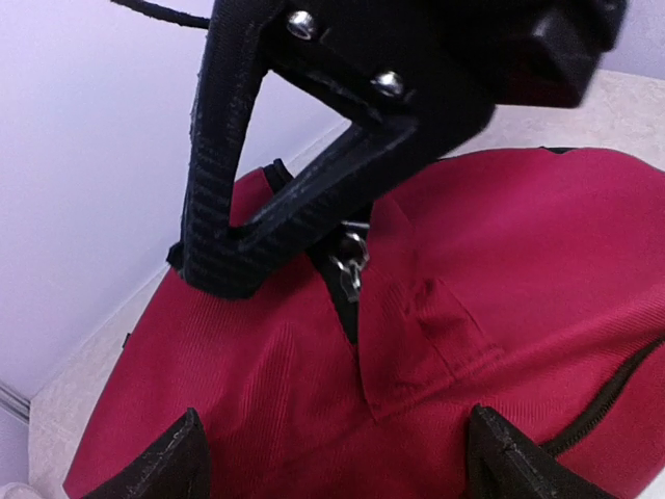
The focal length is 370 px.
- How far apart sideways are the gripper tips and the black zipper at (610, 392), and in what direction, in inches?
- Should be 3.7 inches to the right.
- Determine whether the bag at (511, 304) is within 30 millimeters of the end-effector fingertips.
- No
